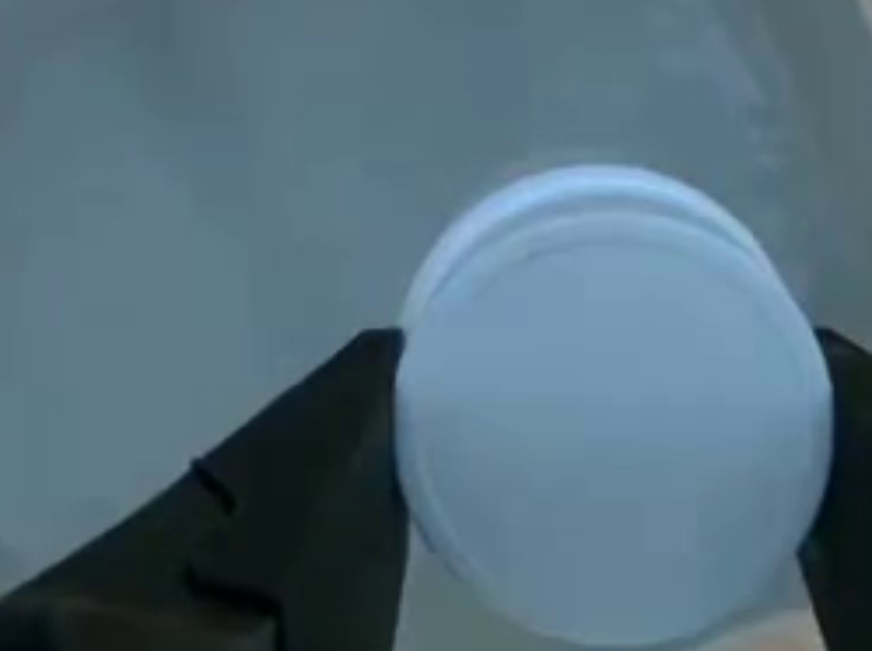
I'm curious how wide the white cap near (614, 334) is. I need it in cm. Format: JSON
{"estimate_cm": 3.4}
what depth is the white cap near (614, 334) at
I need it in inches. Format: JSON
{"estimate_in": 3.4}
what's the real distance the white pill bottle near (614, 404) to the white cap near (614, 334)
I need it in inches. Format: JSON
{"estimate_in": 0.2}
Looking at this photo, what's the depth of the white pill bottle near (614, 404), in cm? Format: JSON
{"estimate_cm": 8.7}
